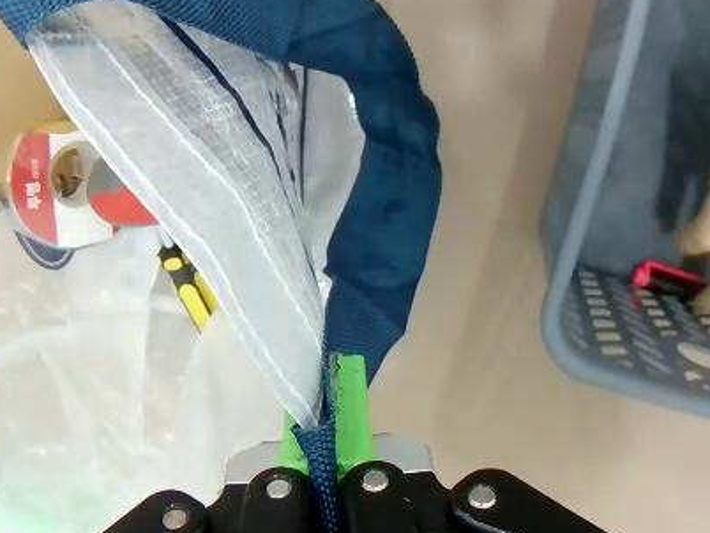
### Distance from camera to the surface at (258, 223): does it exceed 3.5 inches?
Yes

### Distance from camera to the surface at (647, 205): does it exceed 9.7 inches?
Yes

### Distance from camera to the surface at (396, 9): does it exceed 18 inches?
No

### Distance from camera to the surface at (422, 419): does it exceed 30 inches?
No

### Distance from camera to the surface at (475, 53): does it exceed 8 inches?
Yes

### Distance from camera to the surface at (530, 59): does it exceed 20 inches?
No

